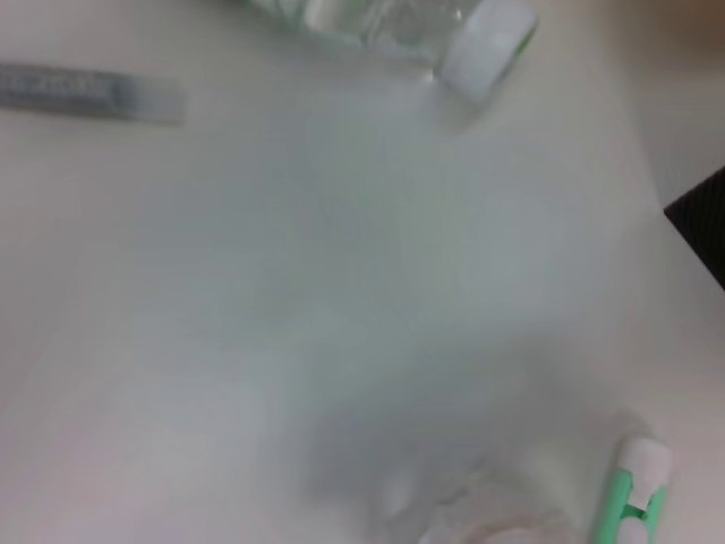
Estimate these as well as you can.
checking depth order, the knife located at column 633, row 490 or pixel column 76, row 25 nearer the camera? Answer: the knife located at column 633, row 490
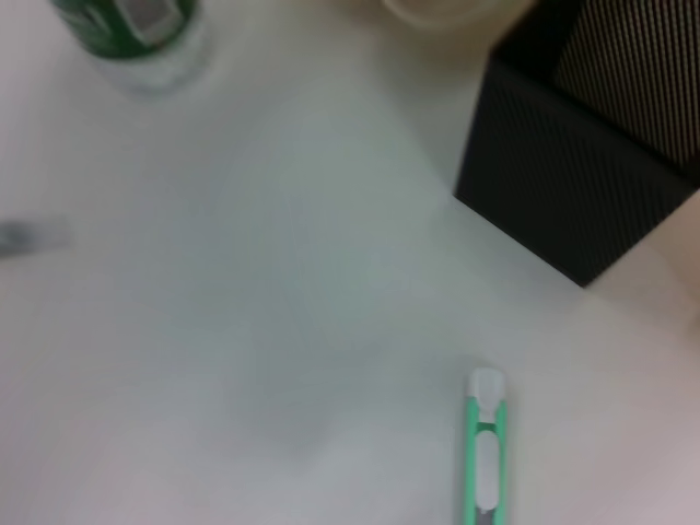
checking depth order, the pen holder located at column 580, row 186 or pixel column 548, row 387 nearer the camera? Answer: the pen holder located at column 580, row 186
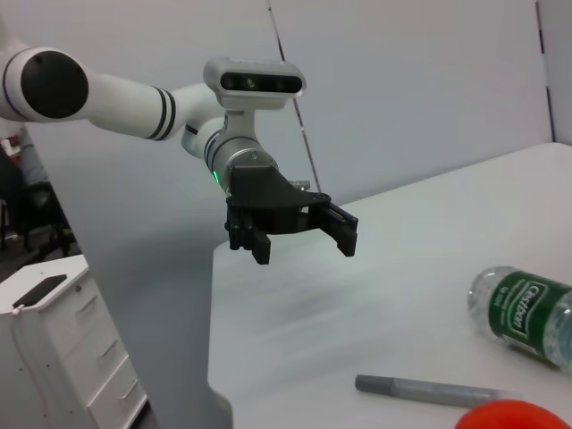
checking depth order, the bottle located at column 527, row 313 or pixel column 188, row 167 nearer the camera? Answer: the bottle located at column 527, row 313
